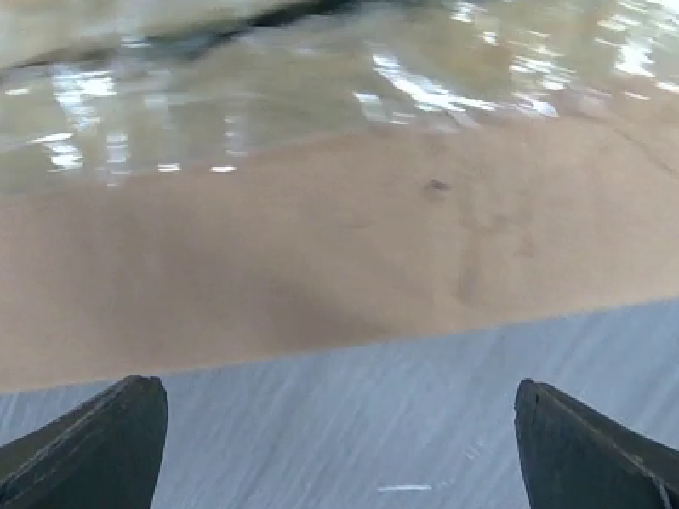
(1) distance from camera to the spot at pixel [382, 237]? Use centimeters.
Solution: Looks like 17.0 cm.
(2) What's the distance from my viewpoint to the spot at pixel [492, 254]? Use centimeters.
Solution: It's about 16.7 cm away.
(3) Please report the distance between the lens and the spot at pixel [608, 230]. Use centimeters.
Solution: Roughly 16.4 cm.
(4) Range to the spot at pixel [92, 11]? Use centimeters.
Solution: Depth: 16.2 cm.
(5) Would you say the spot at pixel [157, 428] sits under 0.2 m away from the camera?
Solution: Yes.
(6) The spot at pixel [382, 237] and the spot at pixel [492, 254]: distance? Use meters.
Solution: It comes to 0.028 m.
